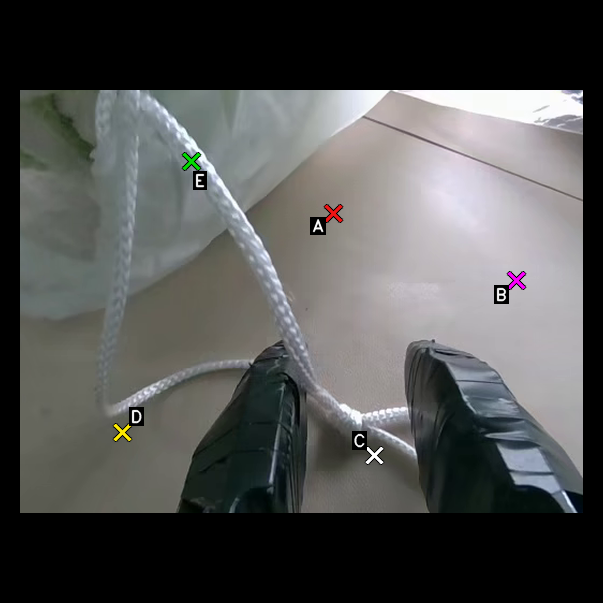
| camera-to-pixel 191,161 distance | 2.8 in |
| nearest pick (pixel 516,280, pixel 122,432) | pixel 122,432 |
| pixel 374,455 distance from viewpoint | 4.1 in |
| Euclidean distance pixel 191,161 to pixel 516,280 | 5.0 in |
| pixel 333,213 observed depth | 6.7 in |
